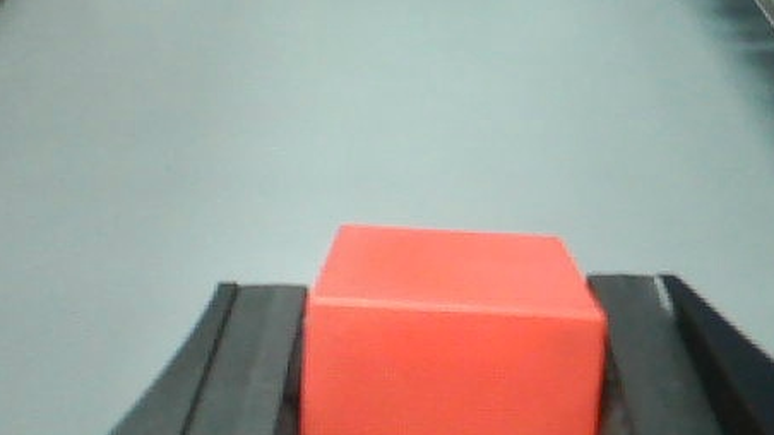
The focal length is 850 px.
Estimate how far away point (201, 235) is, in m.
1.466
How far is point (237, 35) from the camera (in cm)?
198.5
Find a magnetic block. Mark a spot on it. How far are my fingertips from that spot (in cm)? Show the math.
Where the fingertips would meet: pixel (435, 316), depth: about 12.0 cm
Magnetic block: pixel (454, 346), depth: about 9.7 cm
Ahead = object depth - fingertip depth = 9.7 - 12.0 = -2.3 cm
Right of the fingertips: about 0.2 cm
Down from the fingertips: about -0.2 cm
Straight-line distance = sqrt(ahead^2 + right^2 + down^2) = sqrt((-2.3)^2 + 0.2^2 + (-0.2)^2) = 2.3 cm
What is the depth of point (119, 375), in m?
1.234
